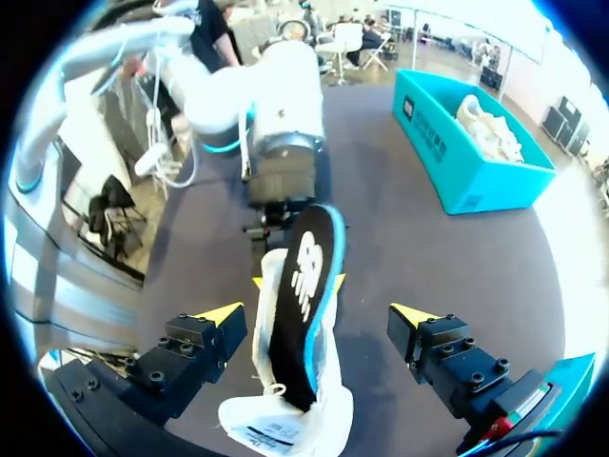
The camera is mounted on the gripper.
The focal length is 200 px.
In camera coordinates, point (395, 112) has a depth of 45.0 centimetres.
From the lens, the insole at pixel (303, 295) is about 13.6 centimetres away.
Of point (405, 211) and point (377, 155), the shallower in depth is point (405, 211).
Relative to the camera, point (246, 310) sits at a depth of 27.8 centimetres.
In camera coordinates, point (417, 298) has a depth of 25.6 centimetres.
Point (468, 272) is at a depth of 25.7 centimetres.
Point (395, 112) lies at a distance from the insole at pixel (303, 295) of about 54.0 centimetres.
